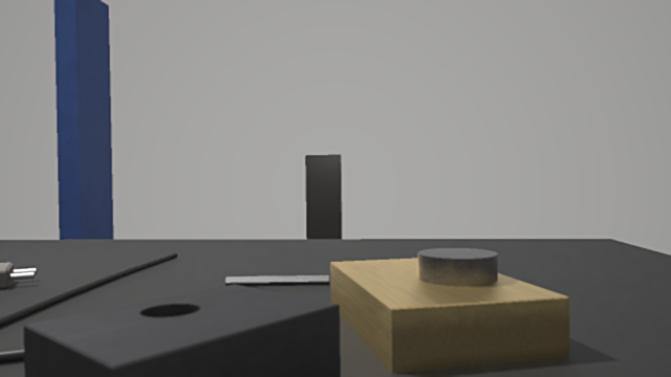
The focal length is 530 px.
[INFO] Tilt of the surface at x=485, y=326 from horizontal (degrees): 90 deg
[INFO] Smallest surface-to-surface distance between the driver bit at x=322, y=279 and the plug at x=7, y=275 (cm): 13.8 cm
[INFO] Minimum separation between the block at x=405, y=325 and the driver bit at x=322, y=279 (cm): 5.2 cm
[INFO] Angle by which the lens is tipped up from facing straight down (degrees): 89 deg
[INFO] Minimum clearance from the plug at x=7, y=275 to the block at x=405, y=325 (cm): 22.1 cm
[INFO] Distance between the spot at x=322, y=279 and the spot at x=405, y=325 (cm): 17.1 cm
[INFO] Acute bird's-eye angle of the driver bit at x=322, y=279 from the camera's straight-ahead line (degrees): 90 deg
